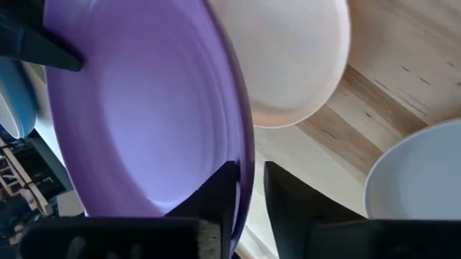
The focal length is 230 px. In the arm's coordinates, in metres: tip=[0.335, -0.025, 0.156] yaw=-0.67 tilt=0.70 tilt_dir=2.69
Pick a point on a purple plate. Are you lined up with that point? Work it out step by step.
Purple plate: pixel (151, 108)
Spot straight below the gripper: (353, 88)
Gap right in the image: about -0.084 m
Gap up in the image: about 0.010 m (measured in the arm's xy plane; from this camera angle, the point appears below the landing spot)
Image right, in the arm's axes = (cos(yaw), sin(yaw)) = (cos(-0.67), sin(-0.67)) = (0.784, -0.621)
Image up, in the arm's axes = (-sin(yaw), cos(yaw)) = (0.621, 0.784)
Move = gap right * image right + gap up * image up = -0.084 * (0.784, -0.621) + 0.010 * (0.621, 0.784) = (-0.060, 0.060) m
Target = tip + move = (0.335, -0.025) + (-0.060, 0.060) = (0.275, 0.035) m
Length of the move = sqrt((-0.060)^2 + 0.060^2) = 0.085 m
Lined up (within 0.02 m)? 0.085 >= 0.02, so no
